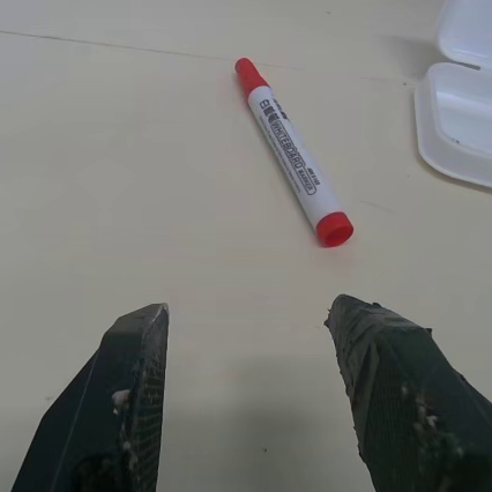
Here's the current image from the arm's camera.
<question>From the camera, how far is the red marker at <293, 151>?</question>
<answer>19.6 centimetres.</answer>
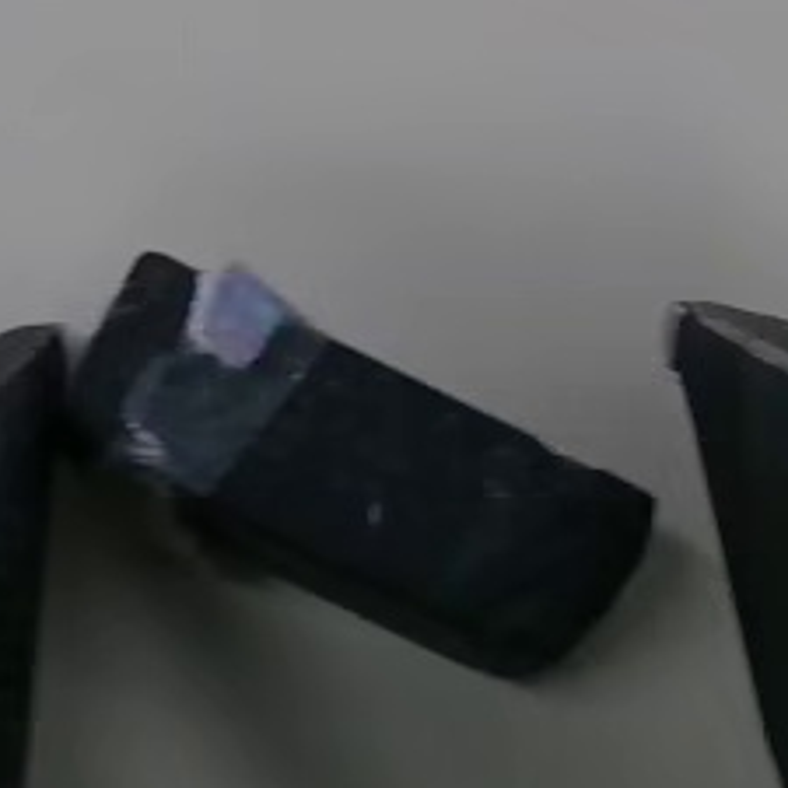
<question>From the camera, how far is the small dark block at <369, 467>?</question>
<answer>9.0 centimetres.</answer>
